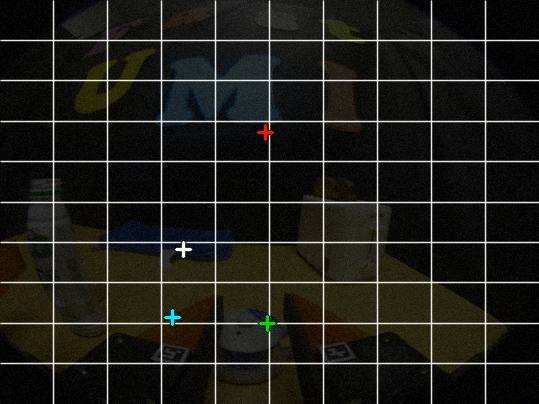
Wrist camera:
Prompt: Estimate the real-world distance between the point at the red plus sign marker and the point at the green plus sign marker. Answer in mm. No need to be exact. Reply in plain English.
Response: Close to 513 millimetres.

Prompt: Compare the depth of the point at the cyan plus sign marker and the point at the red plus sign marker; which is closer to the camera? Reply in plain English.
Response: The point at the cyan plus sign marker is closer to the camera.

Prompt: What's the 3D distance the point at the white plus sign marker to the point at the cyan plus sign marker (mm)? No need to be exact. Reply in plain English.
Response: Close to 342 millimetres.

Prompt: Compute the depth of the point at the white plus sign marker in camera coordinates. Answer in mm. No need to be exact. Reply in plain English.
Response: Looks like 400 millimetres.

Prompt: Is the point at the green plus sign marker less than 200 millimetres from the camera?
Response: Yes.

